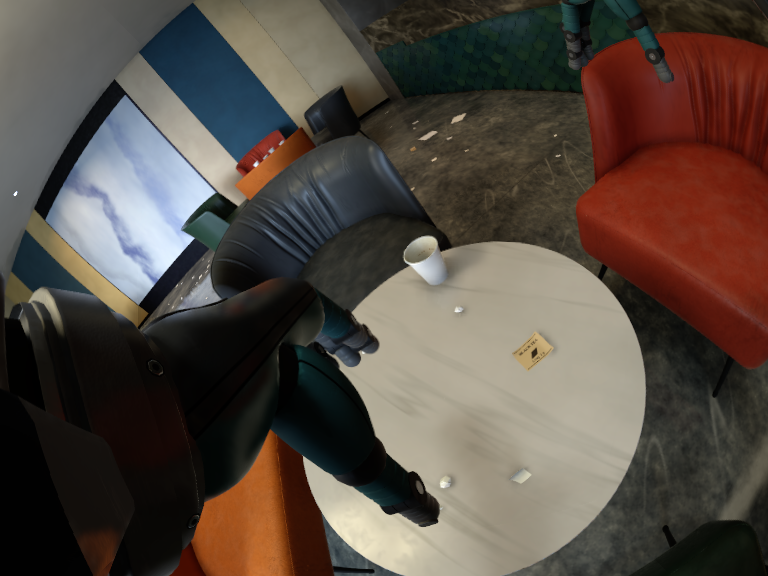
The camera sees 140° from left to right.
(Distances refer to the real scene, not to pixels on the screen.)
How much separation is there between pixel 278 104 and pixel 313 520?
4769mm

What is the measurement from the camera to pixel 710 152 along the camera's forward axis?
0.496m

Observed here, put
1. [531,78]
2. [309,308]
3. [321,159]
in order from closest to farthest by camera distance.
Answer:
[309,308] → [321,159] → [531,78]

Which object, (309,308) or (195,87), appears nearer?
(309,308)

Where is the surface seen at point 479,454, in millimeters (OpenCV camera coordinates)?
(129, 224, 369)

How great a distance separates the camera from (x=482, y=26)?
192.2cm

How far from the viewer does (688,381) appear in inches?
22.76

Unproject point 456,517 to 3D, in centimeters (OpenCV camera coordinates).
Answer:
(9.4, 29.9, 32.6)

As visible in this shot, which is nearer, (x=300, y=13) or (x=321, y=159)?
(x=321, y=159)

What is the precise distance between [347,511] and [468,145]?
7.433ft

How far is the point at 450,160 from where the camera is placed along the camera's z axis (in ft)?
6.747

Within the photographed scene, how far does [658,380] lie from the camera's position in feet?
2.120

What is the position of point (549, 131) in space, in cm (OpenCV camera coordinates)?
(106.9, -101.1, 166.0)

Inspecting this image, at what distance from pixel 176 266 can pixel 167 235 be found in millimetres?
588

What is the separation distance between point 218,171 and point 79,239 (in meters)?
2.955

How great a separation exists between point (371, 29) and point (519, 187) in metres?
3.281

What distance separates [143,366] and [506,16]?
111.75 inches

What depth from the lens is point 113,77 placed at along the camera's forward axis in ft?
8.366

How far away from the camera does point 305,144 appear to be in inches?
85.47

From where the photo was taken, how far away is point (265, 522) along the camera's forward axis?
62.3 cm

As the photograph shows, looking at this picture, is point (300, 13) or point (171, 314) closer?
point (171, 314)

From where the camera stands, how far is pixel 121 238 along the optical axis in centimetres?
392.1

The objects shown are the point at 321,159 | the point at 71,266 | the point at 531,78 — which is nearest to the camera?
the point at 321,159
